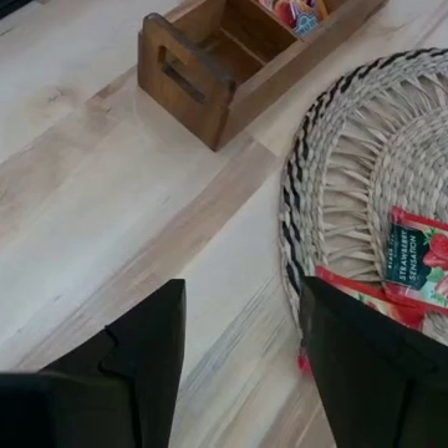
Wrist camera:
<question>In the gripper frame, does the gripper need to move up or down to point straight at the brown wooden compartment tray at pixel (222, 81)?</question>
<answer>Up.</answer>
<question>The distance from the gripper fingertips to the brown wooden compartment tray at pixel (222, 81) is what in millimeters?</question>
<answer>About 159 millimeters.</answer>
